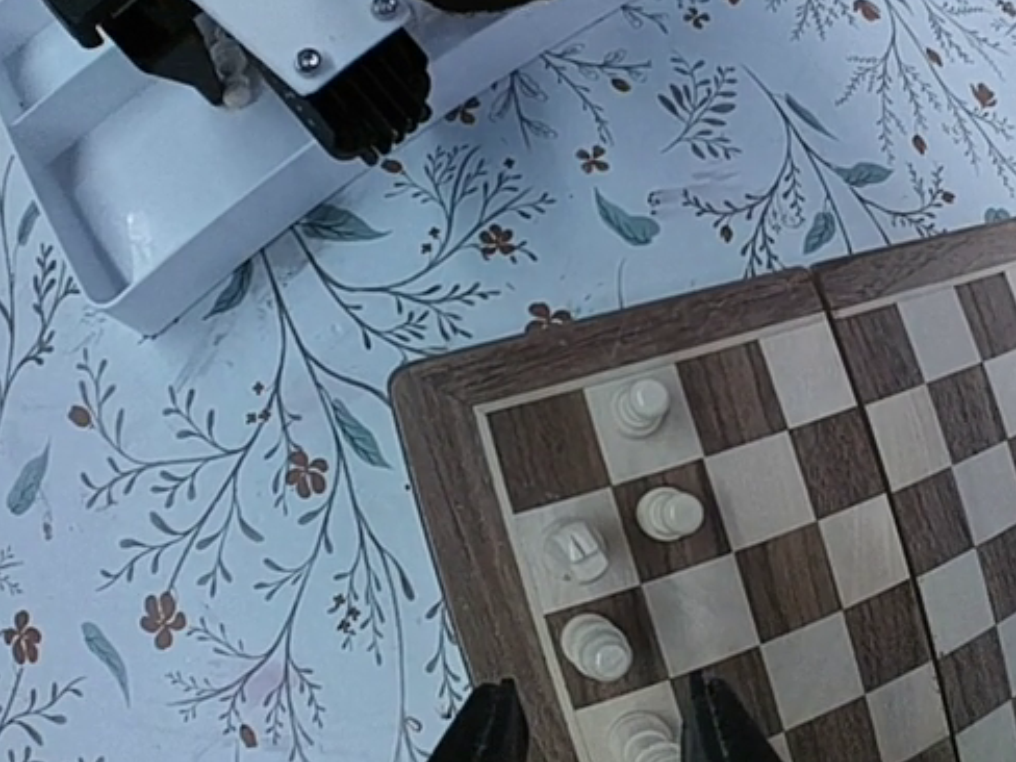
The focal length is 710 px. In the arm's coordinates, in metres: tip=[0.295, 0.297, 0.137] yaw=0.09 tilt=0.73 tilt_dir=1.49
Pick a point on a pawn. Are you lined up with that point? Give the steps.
Pawn: at (594, 644)
Spot straight below the gripper: (543, 630)
Error right in the picture ≈ 0.015 m
Error up in the picture ≈ -0.004 m
Picture right, in the arm's axes = (cos(yaw), sin(yaw)) = (cos(0.09), sin(0.09)) = (0.996, 0.090)
Picture up, in the arm's axes = (-sin(yaw), cos(yaw)) = (-0.090, 0.996)
Move = error right · picture right + error up · picture up = 0.015 · (0.996, 0.090) + (-0.004) · (-0.090, 0.996) = (0.015, -0.003) m
Target = tip + move = (0.295, 0.297) + (0.015, -0.003) = (0.310, 0.294) m
Length of the move = √(0.015² + (-0.003)²) = 0.015 m
Lined up (within 0.02 m)? 0.015 < 0.02, so yes
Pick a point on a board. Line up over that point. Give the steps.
Board: at (923, 579)
Spot straight below the gripper: (543, 630)
Error right in the picture ≈ 0.126 m
Error up in the picture ≈ 0.006 m
Picture right, in the arm's axes = (cos(yaw), sin(yaw)) = (cos(0.09), sin(0.09)) = (0.996, 0.090)
Picture up, in the arm's axes = (-sin(yaw), cos(yaw)) = (-0.090, 0.996)
Move = error right · picture right + error up · picture up = 0.126 · (0.996, 0.090) + 0.006 · (-0.090, 0.996) = (0.125, 0.017) m
Target = tip + move = (0.295, 0.297) + (0.125, 0.017) = (0.420, 0.314) m
Length of the move = √(0.125² + 0.017²) = 0.126 m
Lined up already (within 0.02 m)? 0.126 ≥ 0.02, so no
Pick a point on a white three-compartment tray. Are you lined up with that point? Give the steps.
White three-compartment tray: at (159, 186)
Spot straight below the gripper: (543, 630)
Error right in the picture ≈ -0.147 m
Error up in the picture ≈ 0.152 m
Picture right, in the arm's axes = (cos(yaw), sin(yaw)) = (cos(0.09), sin(0.09)) = (0.996, 0.090)
Picture up, in the arm's axes = (-sin(yaw), cos(yaw)) = (-0.090, 0.996)
Move = error right · picture right + error up · picture up = -0.147 · (0.996, 0.090) + 0.152 · (-0.090, 0.996) = (-0.160, 0.138) m
Target = tip + move = (0.295, 0.297) + (-0.160, 0.138) = (0.135, 0.435) m
Length of the move = √((-0.160)² + 0.138²) = 0.211 m
Lined up (within 0.02 m)? 0.211 ≥ 0.02, so no
